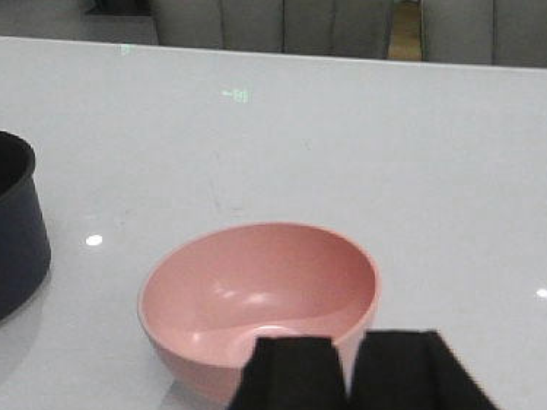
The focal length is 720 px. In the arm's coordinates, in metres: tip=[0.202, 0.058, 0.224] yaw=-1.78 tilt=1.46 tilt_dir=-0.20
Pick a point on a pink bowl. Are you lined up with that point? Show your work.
Pink bowl: at (239, 285)
Going straight down, the gripper lands at: (349, 389)
Error right in the picture ≈ -0.077 m
Error up in the picture ≈ 0.289 m
Picture right, in the arm's axes = (cos(yaw), sin(yaw)) = (cos(-1.78), sin(-1.78)) = (-0.208, -0.978)
Picture up, in the arm's axes = (-sin(yaw), cos(yaw)) = (0.978, -0.208)
Move = error right × picture right + error up × picture up = -0.077 × (-0.208, -0.978) + 0.289 × (0.978, -0.208) = (0.299, 0.015) m
Goal = tip + move = (0.202, 0.058) + (0.299, 0.015) = (0.501, 0.073) m
Length of the move = √(0.299² + 0.015²) = 0.299 m
Lined up (within 0.02 m)? 0.299 ≥ 0.02, so no
